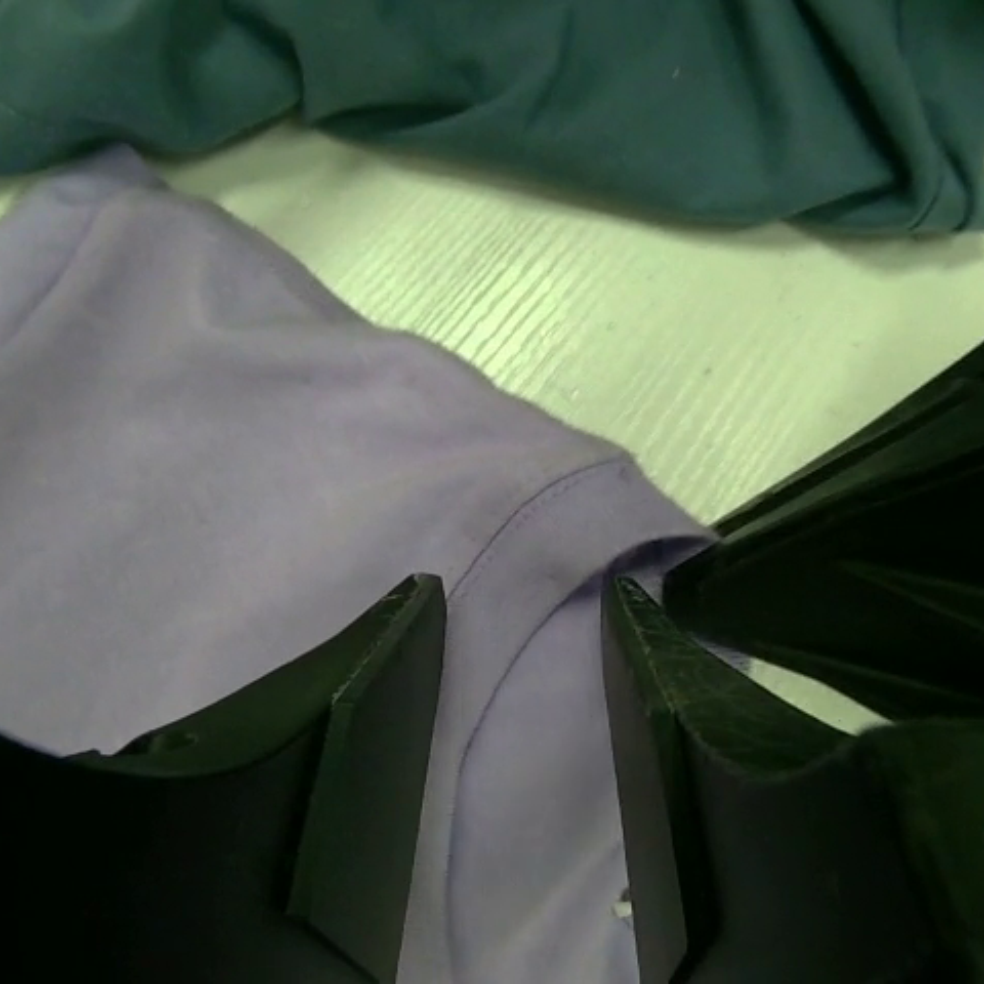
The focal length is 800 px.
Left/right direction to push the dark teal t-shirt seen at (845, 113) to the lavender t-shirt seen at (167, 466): left.
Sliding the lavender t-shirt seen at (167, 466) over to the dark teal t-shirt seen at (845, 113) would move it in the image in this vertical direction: up.
